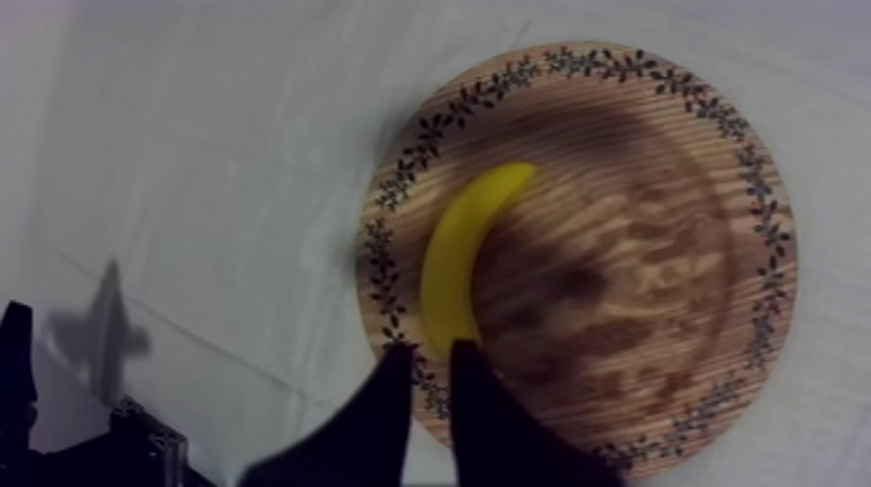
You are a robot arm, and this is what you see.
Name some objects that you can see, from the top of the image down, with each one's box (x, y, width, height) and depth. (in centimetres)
1. round wooden plate: [358, 43, 439, 434]; 31.5 cm
2. yellow banana: [420, 162, 115, 197]; 31.9 cm

